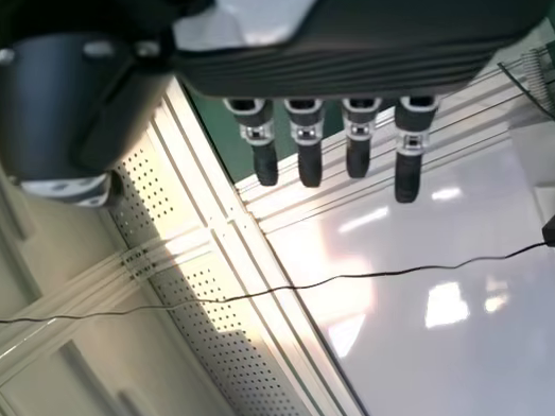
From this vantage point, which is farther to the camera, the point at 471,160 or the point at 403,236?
the point at 403,236

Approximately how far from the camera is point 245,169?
73.1 cm

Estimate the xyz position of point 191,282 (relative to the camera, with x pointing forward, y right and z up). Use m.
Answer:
(0.887, -0.195, -0.168)

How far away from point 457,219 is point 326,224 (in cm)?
22.7

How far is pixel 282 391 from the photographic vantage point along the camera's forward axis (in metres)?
0.892

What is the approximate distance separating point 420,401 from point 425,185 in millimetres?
475

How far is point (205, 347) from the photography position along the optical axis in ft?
3.148

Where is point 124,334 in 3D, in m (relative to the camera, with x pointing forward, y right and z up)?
(0.851, -0.348, -0.283)

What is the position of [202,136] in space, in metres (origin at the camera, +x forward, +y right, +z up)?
(0.723, -0.140, 0.130)

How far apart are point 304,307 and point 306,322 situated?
1.20 inches

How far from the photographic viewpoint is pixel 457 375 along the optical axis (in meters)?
0.686

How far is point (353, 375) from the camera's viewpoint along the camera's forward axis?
0.801m

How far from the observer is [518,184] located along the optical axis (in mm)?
525

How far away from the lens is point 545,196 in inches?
18.49

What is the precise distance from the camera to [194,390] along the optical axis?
944 millimetres

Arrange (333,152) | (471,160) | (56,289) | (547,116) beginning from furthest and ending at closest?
(56,289)
(333,152)
(471,160)
(547,116)

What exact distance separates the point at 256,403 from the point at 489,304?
0.639 metres

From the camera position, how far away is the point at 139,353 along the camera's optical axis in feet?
2.824

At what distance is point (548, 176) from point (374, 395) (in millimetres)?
588

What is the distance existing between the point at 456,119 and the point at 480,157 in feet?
0.221

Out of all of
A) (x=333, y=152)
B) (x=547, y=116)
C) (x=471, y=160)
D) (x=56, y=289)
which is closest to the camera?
(x=547, y=116)

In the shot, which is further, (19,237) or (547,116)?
(19,237)

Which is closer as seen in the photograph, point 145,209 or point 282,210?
point 282,210
